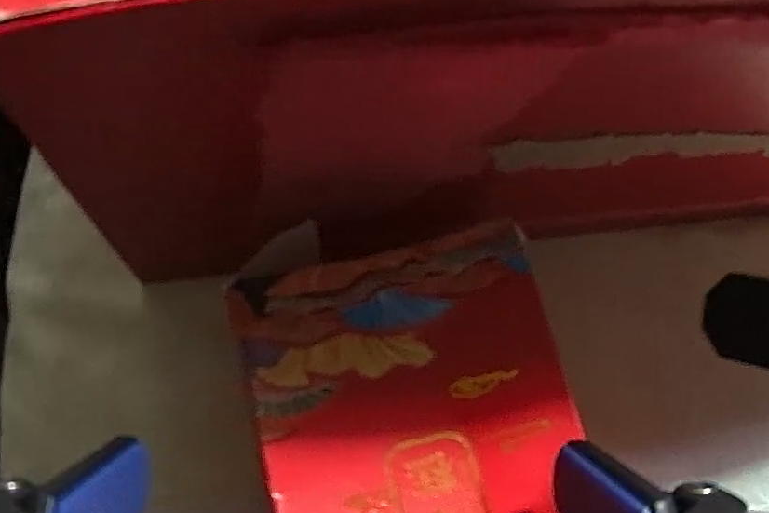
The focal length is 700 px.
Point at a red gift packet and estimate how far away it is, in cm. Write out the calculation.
Location: (417, 415)
Opposite edges: (270, 491), (579, 421)
Apparent size = √((579 − 270)² + (491 − 421)²) = 317 px
True size ≈ 8.0 cm
Distance from the camera = focal length × true size ÷ apparent size = 700 × 8.0 ÷ 317 = 17.7 cm
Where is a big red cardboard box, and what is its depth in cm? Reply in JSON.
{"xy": [215, 87], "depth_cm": 13.6}
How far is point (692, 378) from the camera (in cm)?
21.7
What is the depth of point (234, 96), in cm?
13.9
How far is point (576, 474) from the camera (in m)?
0.128
